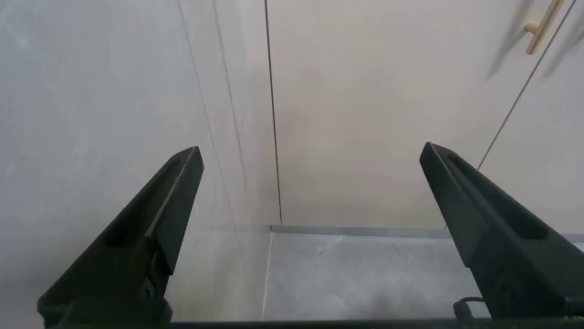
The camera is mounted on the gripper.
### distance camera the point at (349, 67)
The point at (349, 67) sits about 41.8 cm away.

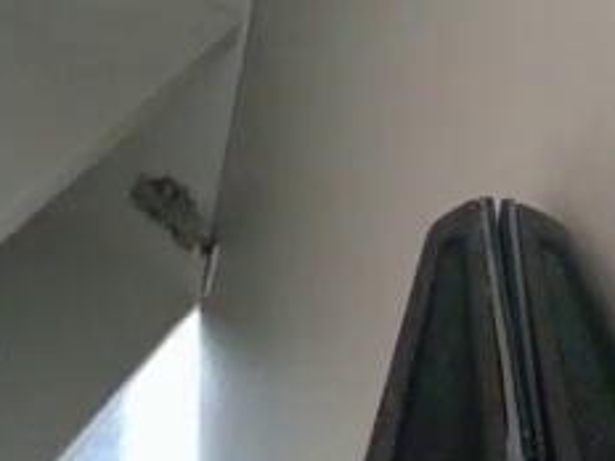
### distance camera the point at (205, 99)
The point at (205, 99) sits about 60.1 cm away.

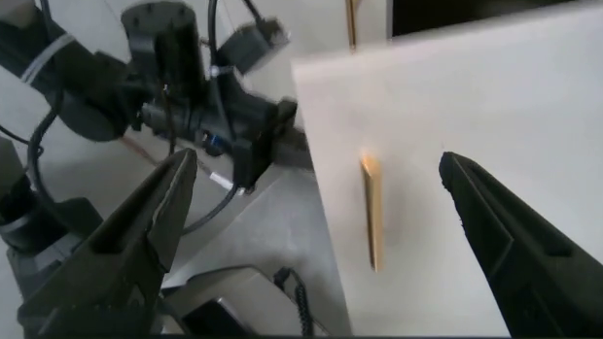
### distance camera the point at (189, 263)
The point at (189, 263) sits about 100.1 cm away.

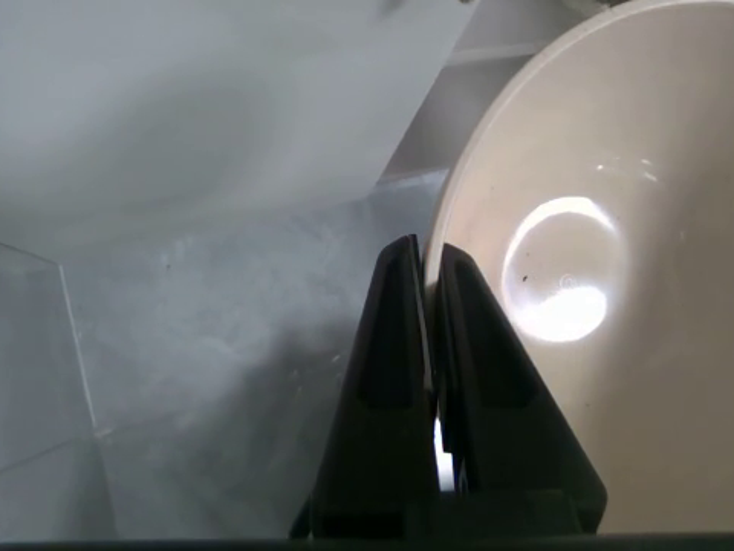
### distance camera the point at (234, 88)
The point at (234, 88) sits about 32.1 cm away.

